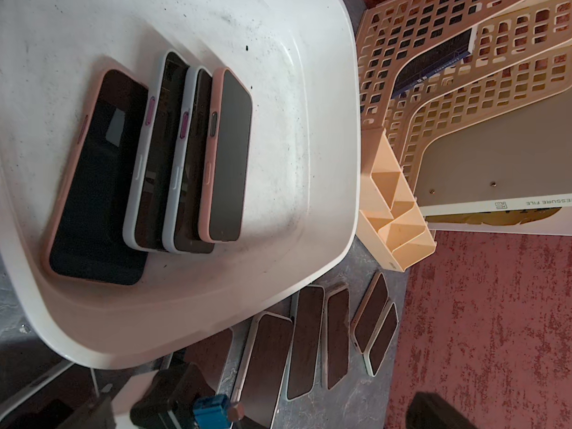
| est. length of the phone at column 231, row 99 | 14.8 centimetres |
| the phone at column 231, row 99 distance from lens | 29.2 centimetres |
